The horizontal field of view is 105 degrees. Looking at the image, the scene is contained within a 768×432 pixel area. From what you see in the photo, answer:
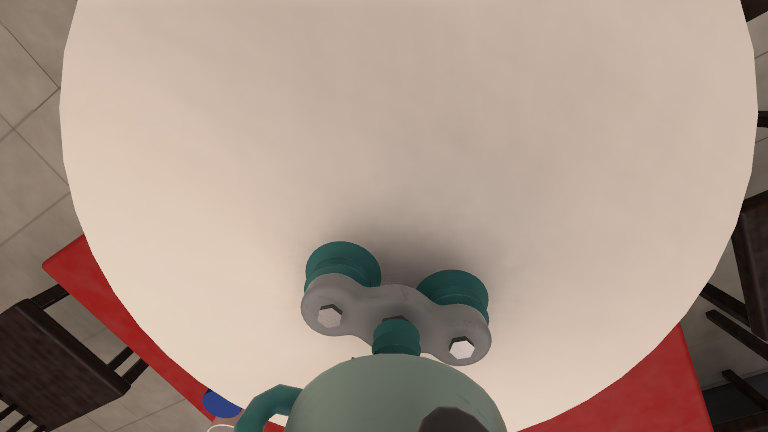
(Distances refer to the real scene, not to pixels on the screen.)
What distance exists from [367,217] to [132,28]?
0.101 meters

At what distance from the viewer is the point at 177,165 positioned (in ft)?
0.370

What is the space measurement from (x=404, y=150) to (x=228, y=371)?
0.474 feet

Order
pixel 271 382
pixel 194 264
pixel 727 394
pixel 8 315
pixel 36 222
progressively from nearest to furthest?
pixel 194 264 < pixel 271 382 < pixel 8 315 < pixel 36 222 < pixel 727 394

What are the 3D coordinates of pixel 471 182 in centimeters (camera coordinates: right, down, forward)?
(3.2, -1.2, 10.9)

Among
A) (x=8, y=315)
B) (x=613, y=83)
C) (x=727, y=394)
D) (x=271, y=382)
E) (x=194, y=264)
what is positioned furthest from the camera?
(x=727, y=394)

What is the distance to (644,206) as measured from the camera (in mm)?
109

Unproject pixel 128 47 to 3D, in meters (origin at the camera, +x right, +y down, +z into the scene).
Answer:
(-0.087, -0.057, 0.100)

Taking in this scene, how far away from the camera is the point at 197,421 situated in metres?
1.946

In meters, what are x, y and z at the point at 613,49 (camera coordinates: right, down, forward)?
(0.072, -0.052, 0.092)

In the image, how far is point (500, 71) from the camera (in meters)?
0.096

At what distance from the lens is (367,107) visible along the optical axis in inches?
4.01

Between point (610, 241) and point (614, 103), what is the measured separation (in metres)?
0.052

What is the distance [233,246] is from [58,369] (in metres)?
1.640

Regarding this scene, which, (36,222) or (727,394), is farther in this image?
(727,394)

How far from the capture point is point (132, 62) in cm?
10.2

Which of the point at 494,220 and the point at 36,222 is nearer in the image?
the point at 494,220

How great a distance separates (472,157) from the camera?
0.106 metres

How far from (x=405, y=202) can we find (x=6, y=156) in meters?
2.133

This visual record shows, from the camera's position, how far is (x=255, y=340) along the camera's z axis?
0.143 metres

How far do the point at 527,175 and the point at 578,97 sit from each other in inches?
1.14

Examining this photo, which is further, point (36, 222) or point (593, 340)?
point (36, 222)

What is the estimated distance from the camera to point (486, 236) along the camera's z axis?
0.117m
